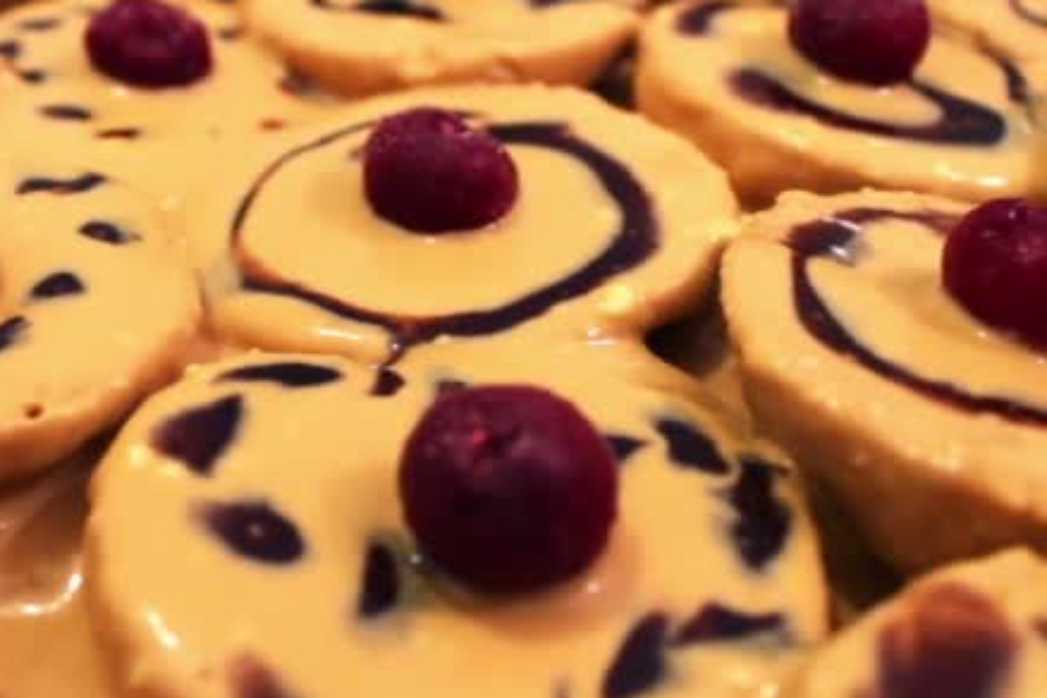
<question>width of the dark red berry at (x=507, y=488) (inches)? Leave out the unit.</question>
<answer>0.7</answer>
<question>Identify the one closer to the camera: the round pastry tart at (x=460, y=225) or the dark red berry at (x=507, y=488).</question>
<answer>dark red berry</answer>
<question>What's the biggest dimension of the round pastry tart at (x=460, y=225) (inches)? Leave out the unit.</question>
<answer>2.3</answer>
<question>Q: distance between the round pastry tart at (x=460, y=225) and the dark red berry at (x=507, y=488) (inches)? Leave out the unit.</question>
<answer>2.3</answer>
